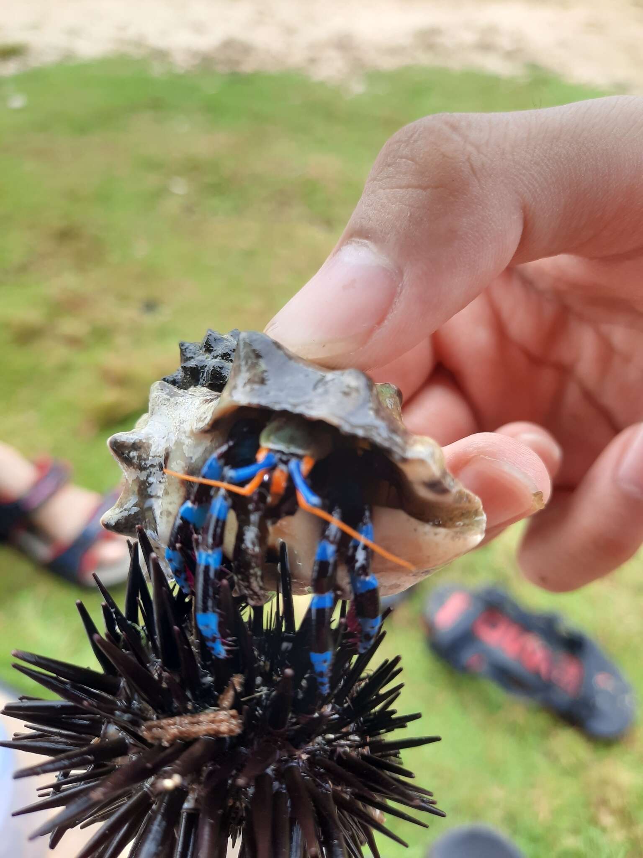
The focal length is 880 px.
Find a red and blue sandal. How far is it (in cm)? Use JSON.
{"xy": [531, 658], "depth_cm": 82.0}
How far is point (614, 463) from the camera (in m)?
0.57
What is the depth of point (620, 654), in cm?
85.3
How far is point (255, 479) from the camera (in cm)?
33.5
